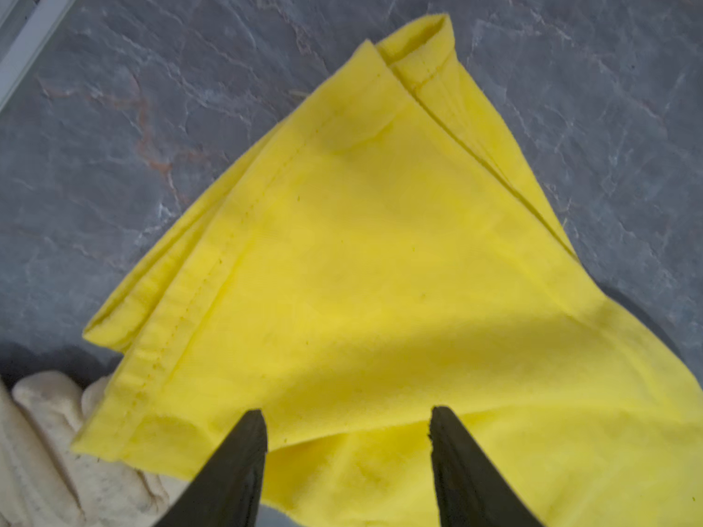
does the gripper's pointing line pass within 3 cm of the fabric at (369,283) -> yes
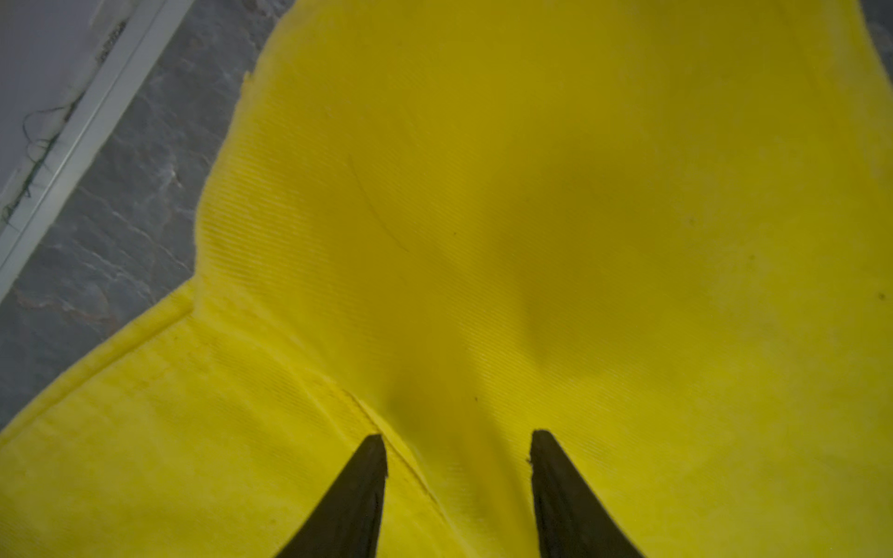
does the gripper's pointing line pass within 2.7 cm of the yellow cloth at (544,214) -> no
